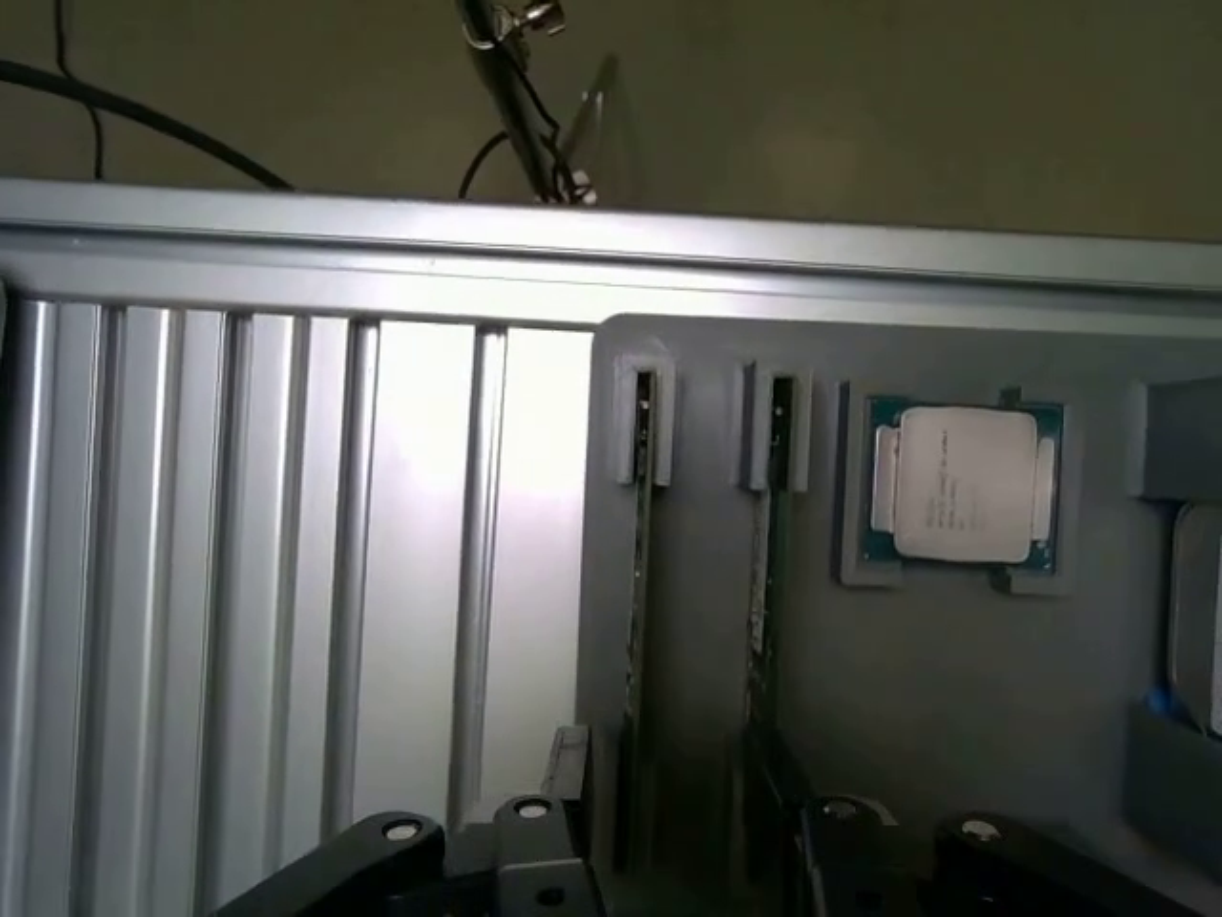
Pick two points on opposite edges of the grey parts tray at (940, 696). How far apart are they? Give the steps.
Physical span ~ 16.9 cm
Edge pixels: (583, 598), (1163, 624)
Apparent span = sqrt((1163 - 583)**2 + (624 - 598)**2) = 581 px
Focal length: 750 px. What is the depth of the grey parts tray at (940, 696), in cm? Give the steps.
Distance from the camera = focal length * physical span / apparent span = 750 * 16.9 / 581 = 21.8 cm
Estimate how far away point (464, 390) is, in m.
0.231
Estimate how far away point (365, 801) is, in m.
0.232
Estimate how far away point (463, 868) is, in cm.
9.8
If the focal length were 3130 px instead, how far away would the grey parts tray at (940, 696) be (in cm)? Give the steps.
Distance from the camera = focal length * physical span / apparent span = 3130 * 16.9 / 581 = 91.0 cm
